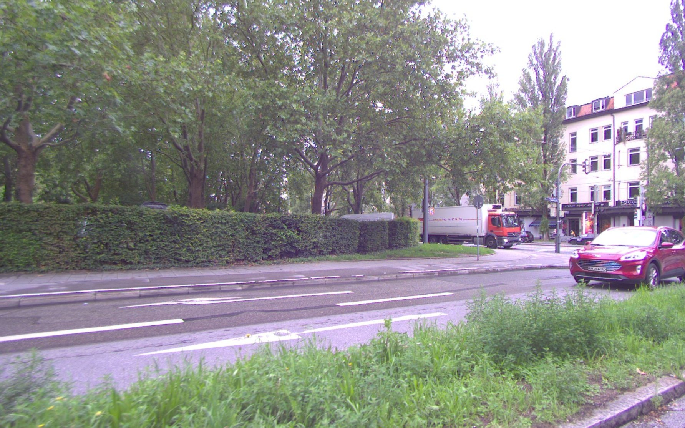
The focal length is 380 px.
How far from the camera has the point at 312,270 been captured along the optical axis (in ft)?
38.0

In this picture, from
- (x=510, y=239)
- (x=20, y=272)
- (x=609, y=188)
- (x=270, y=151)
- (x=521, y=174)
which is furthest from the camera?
(x=609, y=188)

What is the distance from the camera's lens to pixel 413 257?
16.3m

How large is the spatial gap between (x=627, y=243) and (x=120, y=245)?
14381mm

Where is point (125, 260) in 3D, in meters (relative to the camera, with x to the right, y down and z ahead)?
(-6.52, 1.35, 11.32)

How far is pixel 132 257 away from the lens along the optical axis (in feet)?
37.4

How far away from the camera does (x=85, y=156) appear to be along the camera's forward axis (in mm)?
21738

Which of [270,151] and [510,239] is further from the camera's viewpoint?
[510,239]

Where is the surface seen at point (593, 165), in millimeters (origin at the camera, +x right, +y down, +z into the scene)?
(38759, -7194, 58708)

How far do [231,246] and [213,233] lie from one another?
3.33ft

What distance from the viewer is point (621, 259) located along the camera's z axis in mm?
9899

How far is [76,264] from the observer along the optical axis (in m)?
10.6

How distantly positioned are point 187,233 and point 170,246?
2.04 ft

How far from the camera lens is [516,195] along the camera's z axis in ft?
191

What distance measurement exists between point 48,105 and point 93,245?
3.94 m

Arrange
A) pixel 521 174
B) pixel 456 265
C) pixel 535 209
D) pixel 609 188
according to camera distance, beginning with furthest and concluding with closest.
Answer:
pixel 535 209 → pixel 609 188 → pixel 521 174 → pixel 456 265

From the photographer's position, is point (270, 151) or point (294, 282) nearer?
point (294, 282)

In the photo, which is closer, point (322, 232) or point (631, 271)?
point (631, 271)

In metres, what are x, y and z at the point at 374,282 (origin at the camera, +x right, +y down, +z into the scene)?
(0.87, 1.82, 10.45)

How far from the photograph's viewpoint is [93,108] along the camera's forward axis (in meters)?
11.2

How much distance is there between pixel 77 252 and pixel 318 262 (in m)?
7.32

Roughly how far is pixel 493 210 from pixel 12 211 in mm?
30691

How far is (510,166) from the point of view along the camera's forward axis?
1732 centimetres
